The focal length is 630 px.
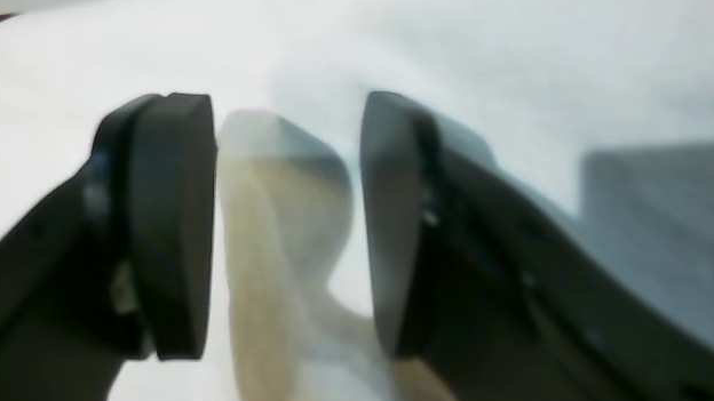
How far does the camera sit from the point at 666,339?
6.4 cm

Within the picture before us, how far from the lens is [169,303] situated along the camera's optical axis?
8.8 centimetres

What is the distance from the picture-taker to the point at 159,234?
0.274 ft

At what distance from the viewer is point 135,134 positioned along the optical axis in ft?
0.274

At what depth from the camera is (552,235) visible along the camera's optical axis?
3.07 inches

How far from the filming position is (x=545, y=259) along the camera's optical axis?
2.91 inches

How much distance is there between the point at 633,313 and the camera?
0.067 meters

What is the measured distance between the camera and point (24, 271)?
71 millimetres

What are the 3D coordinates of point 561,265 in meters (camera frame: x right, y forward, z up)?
(0.023, 0.073, -0.007)

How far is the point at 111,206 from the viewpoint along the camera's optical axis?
8.1 cm
